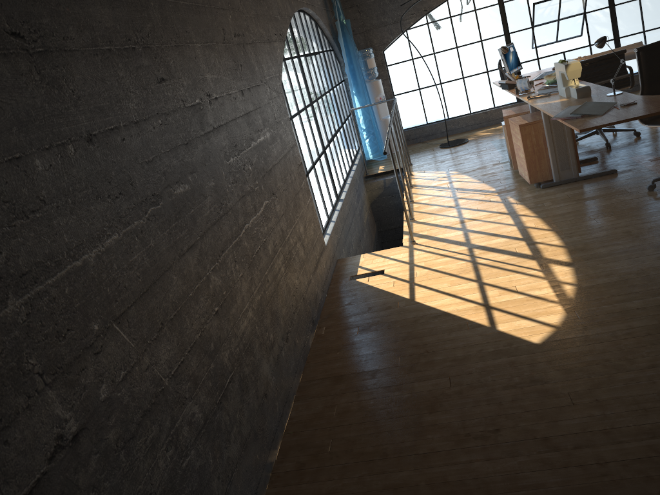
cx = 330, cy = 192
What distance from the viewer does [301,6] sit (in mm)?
5424

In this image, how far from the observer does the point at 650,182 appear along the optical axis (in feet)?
13.9

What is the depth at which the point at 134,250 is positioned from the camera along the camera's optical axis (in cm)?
166

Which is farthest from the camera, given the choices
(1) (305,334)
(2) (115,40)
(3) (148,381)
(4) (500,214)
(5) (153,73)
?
(4) (500,214)

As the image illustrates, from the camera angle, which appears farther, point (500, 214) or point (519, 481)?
point (500, 214)

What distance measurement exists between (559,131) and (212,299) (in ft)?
11.6

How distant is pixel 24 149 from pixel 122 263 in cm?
43

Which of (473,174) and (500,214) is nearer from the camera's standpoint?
(500,214)

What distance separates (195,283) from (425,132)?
653 cm

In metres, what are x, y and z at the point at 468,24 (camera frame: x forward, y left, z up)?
(21.02, -5.13, 6.18)

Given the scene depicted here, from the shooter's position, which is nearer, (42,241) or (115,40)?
(42,241)

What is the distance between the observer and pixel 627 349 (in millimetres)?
2429

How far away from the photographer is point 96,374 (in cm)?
138

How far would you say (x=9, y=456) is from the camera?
1.08m

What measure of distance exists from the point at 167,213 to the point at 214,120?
0.74 metres

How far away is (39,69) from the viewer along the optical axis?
56.2 inches

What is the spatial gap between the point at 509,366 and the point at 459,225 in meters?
1.99

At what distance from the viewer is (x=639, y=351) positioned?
239 cm

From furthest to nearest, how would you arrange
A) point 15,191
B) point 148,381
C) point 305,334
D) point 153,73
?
point 305,334 > point 153,73 > point 148,381 > point 15,191

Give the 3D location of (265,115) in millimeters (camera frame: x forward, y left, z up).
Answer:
(3356, 378, 455)

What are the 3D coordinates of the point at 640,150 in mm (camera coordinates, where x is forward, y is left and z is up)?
(5061, -2761, 371)

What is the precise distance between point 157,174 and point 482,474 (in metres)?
1.52

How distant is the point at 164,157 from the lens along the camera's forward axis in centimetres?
198
